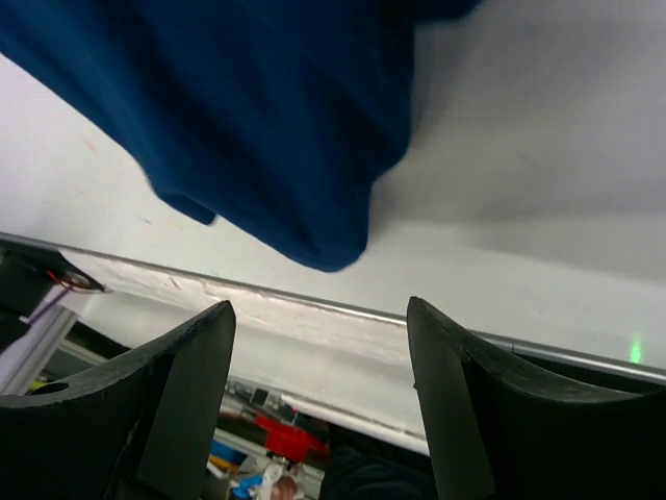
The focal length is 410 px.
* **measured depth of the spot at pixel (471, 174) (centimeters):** 13.8
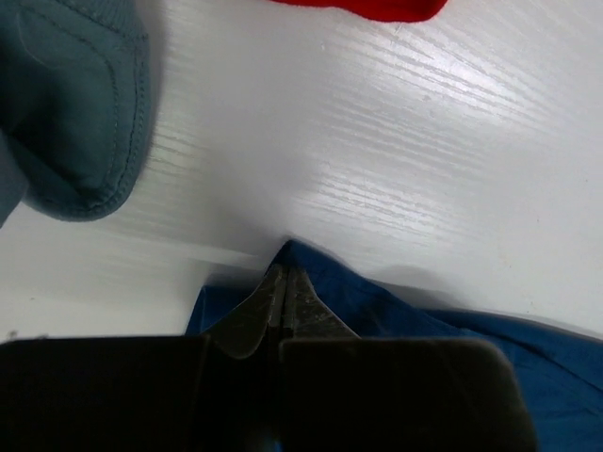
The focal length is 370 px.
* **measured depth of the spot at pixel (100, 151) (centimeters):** 12.0
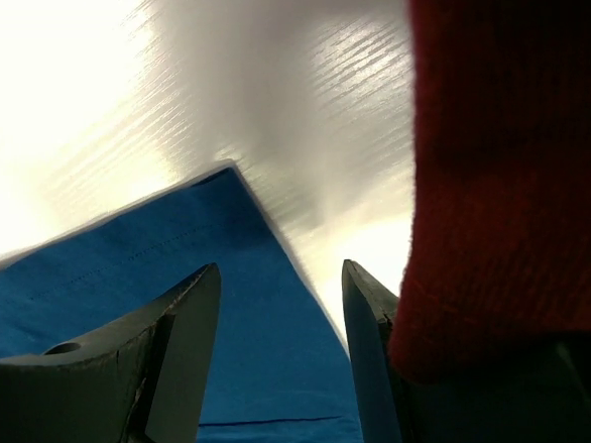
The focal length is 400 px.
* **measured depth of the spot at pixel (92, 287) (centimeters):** 16.3
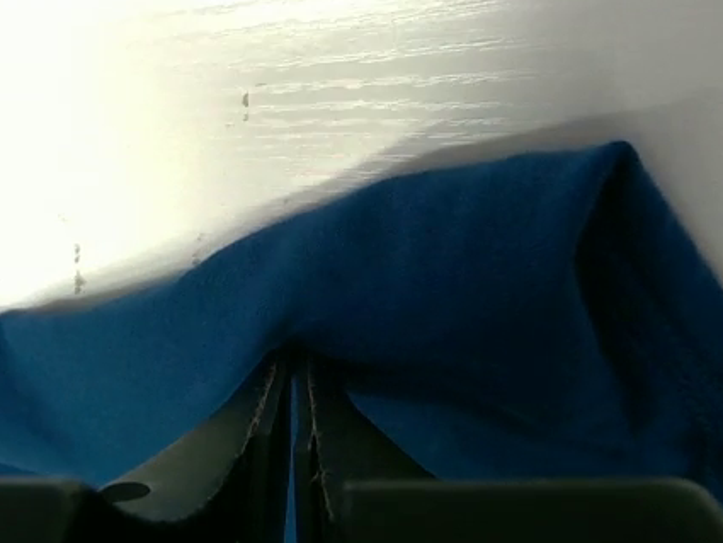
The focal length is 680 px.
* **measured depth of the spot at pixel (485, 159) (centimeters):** 11.1
